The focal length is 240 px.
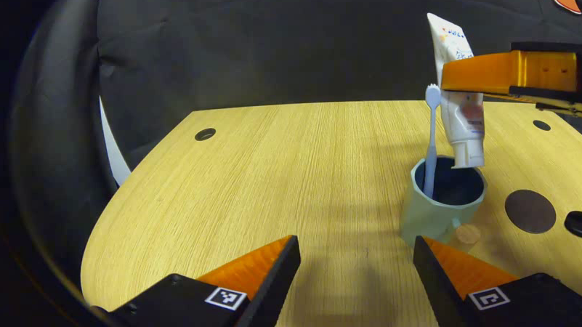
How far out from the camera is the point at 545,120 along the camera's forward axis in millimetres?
327

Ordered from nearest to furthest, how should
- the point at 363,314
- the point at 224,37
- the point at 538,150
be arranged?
the point at 363,314
the point at 538,150
the point at 224,37

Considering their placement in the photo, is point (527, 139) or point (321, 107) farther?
point (321, 107)

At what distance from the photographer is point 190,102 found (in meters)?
0.640

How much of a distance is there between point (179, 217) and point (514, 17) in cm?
84.6

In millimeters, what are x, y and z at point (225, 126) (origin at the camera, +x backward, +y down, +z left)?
(-583, -104, 174)

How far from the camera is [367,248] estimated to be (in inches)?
10.47

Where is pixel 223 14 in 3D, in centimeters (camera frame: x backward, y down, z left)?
(-42.7, -37.5, 19.0)

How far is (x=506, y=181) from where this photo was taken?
26.6 cm

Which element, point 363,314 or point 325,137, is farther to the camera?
point 325,137

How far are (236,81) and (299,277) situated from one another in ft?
1.733

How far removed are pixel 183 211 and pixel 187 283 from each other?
326 millimetres

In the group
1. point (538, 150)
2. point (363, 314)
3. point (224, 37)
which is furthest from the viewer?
point (224, 37)

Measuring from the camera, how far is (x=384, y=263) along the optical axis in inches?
9.60

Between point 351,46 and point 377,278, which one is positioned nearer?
point 377,278

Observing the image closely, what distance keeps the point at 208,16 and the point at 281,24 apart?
193 mm

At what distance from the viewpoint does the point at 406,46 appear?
40.2cm

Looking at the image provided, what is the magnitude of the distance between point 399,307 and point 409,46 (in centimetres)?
54.6

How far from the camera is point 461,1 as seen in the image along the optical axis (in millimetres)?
274

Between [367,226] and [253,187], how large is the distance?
0.656 feet

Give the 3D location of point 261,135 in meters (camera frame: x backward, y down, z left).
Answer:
(-0.519, -0.069, 0.067)

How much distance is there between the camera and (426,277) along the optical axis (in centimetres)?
10.4

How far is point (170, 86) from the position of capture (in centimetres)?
60.0
